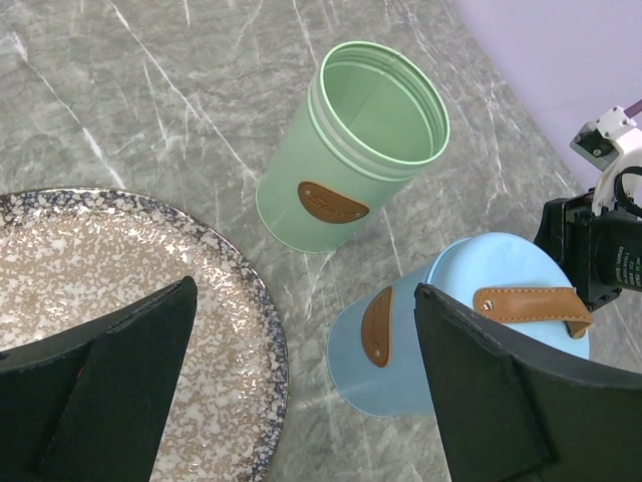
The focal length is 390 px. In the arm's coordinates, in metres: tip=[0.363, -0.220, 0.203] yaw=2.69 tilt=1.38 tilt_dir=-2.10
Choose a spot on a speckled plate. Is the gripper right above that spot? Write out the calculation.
Speckled plate: at (85, 251)
Going straight down, the gripper lands at: (218, 368)
Error right in the image ≈ -0.109 m
Error up in the image ≈ 0.074 m
Image right, in the arm's axes = (cos(yaw), sin(yaw)) = (cos(2.69), sin(2.69)) = (-0.900, 0.436)
Image up, in the arm's axes = (-sin(yaw), cos(yaw)) = (-0.436, -0.900)
Move = error right * image right + error up * image up = -0.109 * (-0.900, 0.436) + 0.074 * (-0.436, -0.900) = (0.066, -0.114) m
New position = tip + move = (0.363, -0.220) + (0.066, -0.114) = (0.429, -0.334) m
Distance to move = sqrt(0.066^2 + (-0.114)^2) = 0.132 m
Lined up (within 0.02 m)? 0.132 >= 0.02, so no
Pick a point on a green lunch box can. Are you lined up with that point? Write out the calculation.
Green lunch box can: at (368, 126)
Going straight down, the gripper lands at: (218, 368)
Error right in the image ≈ 0.091 m
Error up in the image ≈ 0.206 m
Image right, in the arm's axes = (cos(yaw), sin(yaw)) = (cos(2.69), sin(2.69)) = (-0.900, 0.436)
Image up, in the arm's axes = (-sin(yaw), cos(yaw)) = (-0.436, -0.900)
Move = error right * image right + error up * image up = 0.091 * (-0.900, 0.436) + 0.206 * (-0.436, -0.900) = (-0.172, -0.146) m
New position = tip + move = (0.363, -0.220) + (-0.172, -0.146) = (0.191, -0.366) m
Distance to move = sqrt((-0.172)^2 + (-0.146)^2) = 0.226 m
Lined up (within 0.02 m)? 0.226 >= 0.02, so no
